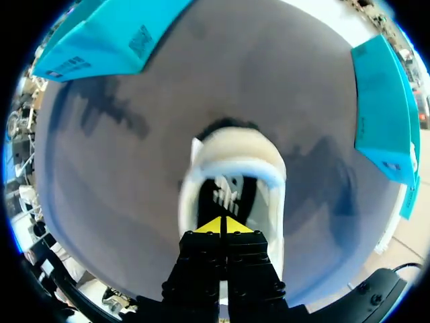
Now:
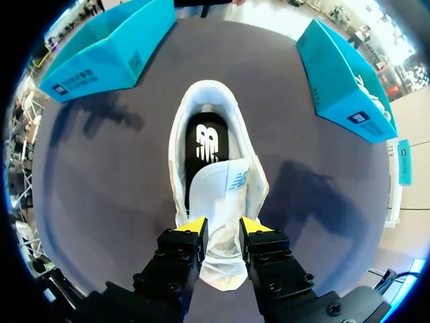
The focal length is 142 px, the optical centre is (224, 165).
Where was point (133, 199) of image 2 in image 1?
[138, 214]
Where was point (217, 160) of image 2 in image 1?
[236, 209]
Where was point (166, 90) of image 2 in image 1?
[181, 84]
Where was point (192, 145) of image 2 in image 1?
[209, 185]
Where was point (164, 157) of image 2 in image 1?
[174, 178]
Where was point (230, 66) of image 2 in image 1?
[274, 61]
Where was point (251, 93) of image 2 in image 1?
[294, 109]
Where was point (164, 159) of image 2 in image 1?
[173, 181]
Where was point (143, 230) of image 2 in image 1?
[148, 241]
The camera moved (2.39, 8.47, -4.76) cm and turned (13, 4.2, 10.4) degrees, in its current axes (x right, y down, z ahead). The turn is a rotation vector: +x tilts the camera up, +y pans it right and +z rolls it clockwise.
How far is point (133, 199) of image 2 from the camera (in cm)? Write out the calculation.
Match in image 1: (138, 214)
Lens distortion: too large to triangulate
Depth ≈ 20.1 cm
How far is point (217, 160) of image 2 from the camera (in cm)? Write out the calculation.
Match in image 1: (236, 209)
Lens distortion: small
With the camera's turn undone = (236, 209) rotated by (-13, -4.2, -10.4) degrees = (238, 245)
Shift in y = 245 - 160 = 85 px
Pixels from centre = 245 - 165 = 80 px
Depth = (focal length × move down - pixels from centre × move ahead) / shift = (142 × 8.47 - 80 × (-4.76)) / 85 = (1202.74 - (-380.8)) / 85 = 1583.54 / 85 = 18.6 cm
